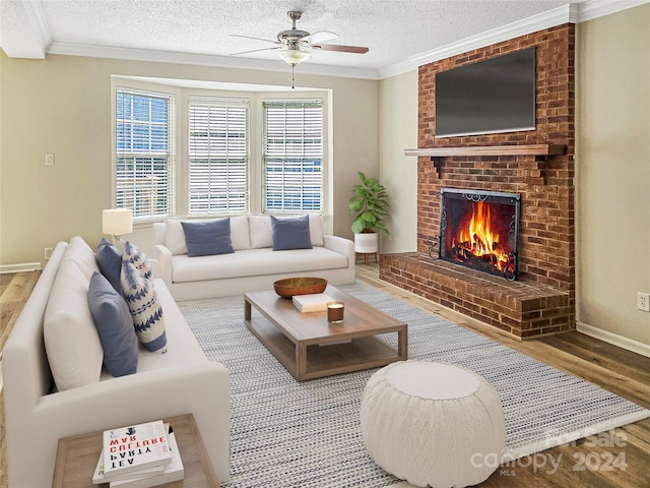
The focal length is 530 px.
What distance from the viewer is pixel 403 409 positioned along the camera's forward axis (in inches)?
83.5

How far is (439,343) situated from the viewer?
3955mm

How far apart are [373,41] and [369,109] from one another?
1.82 m

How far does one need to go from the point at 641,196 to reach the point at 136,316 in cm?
345

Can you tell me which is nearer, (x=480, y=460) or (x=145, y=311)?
(x=480, y=460)

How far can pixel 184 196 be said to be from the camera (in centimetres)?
695

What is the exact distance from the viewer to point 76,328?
1.98 metres

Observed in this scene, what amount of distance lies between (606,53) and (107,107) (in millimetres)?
4913

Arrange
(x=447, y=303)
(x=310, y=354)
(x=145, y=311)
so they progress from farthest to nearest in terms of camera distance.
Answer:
(x=447, y=303)
(x=310, y=354)
(x=145, y=311)

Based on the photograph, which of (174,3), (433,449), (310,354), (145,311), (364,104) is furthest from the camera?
(364,104)

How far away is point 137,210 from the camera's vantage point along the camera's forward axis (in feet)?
21.4

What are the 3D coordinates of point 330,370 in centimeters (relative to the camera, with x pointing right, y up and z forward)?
(3, -79, 330)

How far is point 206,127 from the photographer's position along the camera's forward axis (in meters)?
7.01

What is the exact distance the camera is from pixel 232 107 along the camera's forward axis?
7109 mm

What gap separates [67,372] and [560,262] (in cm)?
379

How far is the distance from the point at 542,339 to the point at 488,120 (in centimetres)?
217

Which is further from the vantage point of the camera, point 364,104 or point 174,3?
point 364,104

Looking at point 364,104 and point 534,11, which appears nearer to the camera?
point 534,11

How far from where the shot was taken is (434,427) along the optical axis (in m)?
2.04

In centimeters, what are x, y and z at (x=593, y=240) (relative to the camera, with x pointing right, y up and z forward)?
(211, 3, 418)

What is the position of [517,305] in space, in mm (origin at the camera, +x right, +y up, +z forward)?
(1482, -473, 4090)

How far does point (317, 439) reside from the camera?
2572mm

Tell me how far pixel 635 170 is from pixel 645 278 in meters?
0.77
